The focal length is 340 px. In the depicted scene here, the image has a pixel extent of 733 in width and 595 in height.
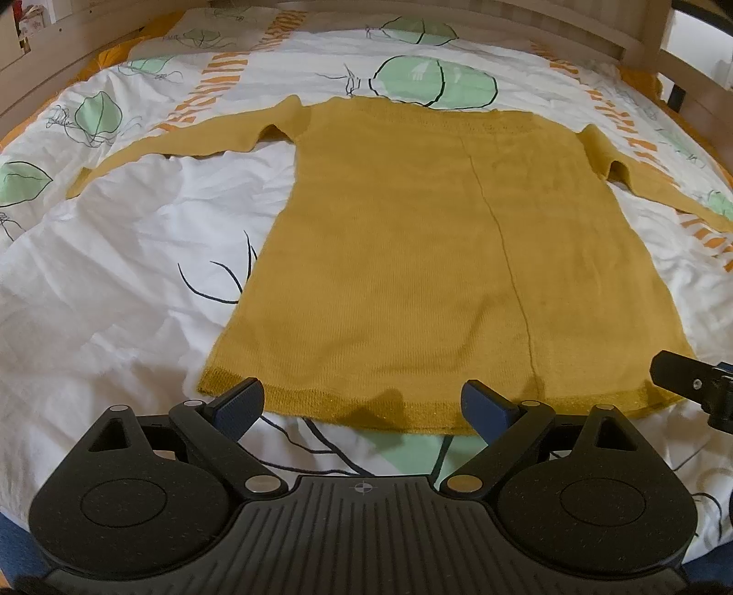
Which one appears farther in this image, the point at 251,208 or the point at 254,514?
the point at 251,208

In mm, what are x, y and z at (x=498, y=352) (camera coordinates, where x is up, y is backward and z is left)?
(-29, -202, -85)

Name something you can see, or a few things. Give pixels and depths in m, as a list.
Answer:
- bed (114,275): 0.201 m

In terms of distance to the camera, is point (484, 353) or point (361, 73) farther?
point (361, 73)

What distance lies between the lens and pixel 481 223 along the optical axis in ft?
0.921

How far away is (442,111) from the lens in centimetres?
42.3

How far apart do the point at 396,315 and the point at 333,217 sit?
108mm

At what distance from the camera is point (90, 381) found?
137mm

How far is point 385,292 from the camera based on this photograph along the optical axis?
0.763ft

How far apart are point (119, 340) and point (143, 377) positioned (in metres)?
0.030

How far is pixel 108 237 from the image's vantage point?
0.690 ft

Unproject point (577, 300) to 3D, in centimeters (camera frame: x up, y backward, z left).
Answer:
(0.5, -22.8, -16.6)

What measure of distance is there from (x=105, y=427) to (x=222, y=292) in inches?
7.03

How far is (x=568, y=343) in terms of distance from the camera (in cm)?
20.6

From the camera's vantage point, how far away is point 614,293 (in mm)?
230

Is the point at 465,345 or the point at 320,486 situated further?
the point at 465,345

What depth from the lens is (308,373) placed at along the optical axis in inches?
7.70

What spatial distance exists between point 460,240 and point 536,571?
0.255 metres
